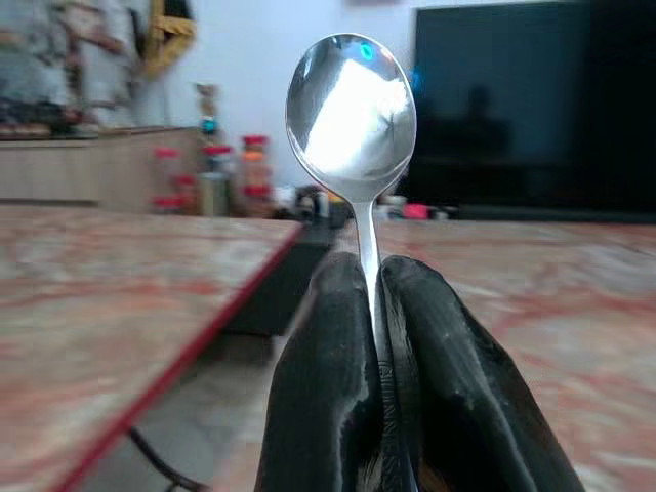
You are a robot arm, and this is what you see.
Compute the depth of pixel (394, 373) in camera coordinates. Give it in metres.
I'd estimate 0.075 metres.
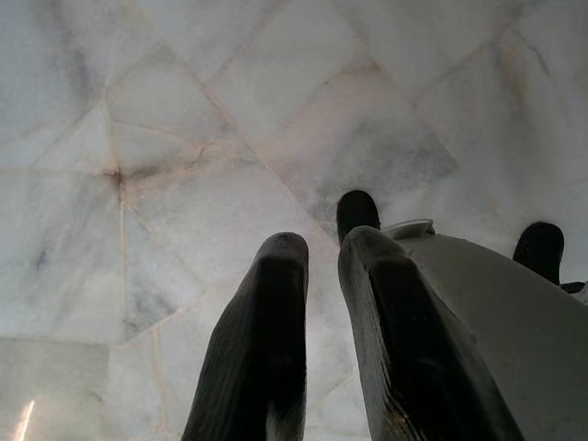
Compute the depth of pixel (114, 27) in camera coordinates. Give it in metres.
I'd estimate 0.652 metres.
